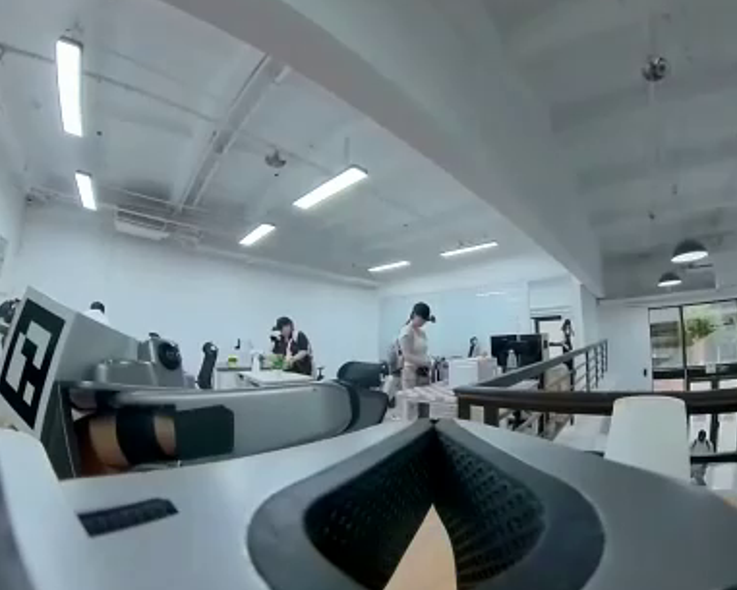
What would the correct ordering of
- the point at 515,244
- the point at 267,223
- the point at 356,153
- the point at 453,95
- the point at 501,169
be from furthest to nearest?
the point at 515,244 → the point at 267,223 → the point at 356,153 → the point at 501,169 → the point at 453,95

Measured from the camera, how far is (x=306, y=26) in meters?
0.781

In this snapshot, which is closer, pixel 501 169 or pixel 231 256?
pixel 501 169

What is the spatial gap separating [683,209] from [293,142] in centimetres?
698.8

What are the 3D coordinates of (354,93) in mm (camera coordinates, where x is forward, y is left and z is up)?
(1080, 91, 822)

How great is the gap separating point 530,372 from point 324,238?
6.177 meters

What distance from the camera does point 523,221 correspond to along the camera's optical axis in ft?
6.821

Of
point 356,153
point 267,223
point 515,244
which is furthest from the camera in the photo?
point 515,244

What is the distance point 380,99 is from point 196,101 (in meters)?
2.751

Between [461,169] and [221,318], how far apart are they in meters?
6.009

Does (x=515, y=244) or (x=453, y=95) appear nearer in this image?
(x=453, y=95)

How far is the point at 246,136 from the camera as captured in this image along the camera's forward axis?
352.9 cm

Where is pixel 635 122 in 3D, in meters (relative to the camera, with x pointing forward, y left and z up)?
(2.224, -3.066, 2.121)

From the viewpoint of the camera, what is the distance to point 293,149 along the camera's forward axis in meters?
3.938

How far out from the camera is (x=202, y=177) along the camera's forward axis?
4.368 meters

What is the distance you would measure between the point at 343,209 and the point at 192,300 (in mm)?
3586

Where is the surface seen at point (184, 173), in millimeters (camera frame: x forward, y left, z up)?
(4188, 2913, 1812)

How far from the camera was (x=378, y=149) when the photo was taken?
383.2cm

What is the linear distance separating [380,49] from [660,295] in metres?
8.179

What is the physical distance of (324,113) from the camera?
3.176 meters

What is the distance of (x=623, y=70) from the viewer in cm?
169.0

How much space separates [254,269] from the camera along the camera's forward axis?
676.1 cm

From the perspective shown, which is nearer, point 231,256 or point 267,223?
point 267,223
